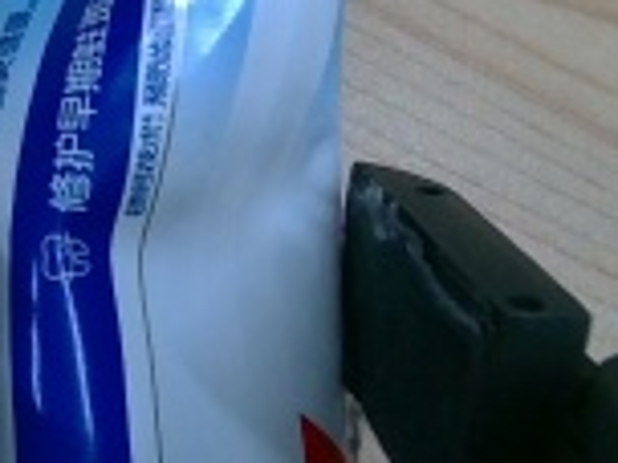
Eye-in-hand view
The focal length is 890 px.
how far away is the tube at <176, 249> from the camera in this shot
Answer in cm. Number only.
8.5
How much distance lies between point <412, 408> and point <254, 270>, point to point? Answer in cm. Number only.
2.0
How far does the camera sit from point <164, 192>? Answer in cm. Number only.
8.4
